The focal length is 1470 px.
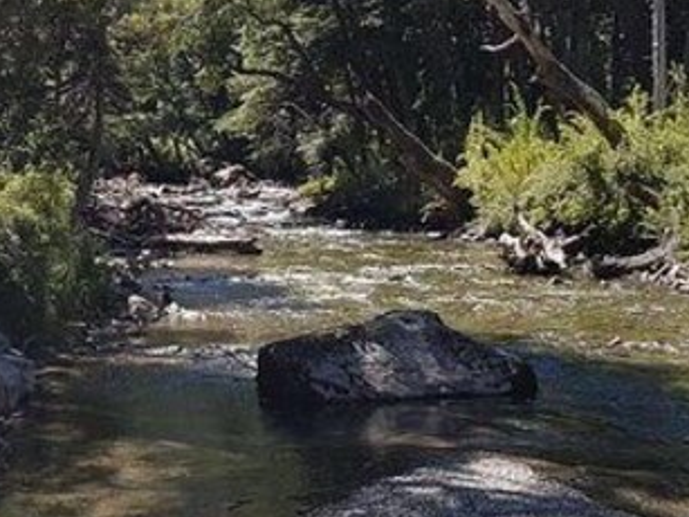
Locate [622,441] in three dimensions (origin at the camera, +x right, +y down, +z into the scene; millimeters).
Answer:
(1842, 1206, 10294)

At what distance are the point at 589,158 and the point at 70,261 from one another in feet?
35.4

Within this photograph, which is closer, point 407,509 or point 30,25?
point 407,509

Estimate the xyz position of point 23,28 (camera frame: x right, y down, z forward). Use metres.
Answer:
(-5.90, -4.22, 26.47)

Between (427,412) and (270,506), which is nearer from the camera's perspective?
(270,506)

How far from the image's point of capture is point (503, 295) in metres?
19.6

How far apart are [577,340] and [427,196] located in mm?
19401

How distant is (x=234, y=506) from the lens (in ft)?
28.4

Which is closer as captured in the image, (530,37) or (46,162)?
(46,162)

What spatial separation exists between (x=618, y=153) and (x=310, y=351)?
12.7 metres

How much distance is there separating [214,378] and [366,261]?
38.9 ft

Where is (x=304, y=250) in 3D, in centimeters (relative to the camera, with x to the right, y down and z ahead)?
(-77, -16, 2776)

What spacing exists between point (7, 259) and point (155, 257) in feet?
36.8

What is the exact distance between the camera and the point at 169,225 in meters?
30.1

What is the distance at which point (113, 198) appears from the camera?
117ft

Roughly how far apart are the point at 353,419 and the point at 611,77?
3093 centimetres

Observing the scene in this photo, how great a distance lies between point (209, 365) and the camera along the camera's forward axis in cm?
1387

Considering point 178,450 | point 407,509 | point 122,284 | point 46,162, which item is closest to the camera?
point 407,509

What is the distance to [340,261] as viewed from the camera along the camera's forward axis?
24965 mm

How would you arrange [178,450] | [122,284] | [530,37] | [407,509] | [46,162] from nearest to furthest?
[407,509]
[178,450]
[122,284]
[46,162]
[530,37]

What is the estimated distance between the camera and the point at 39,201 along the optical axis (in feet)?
52.8

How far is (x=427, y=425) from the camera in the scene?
10.8 meters

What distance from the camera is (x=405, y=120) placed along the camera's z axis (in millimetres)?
46079
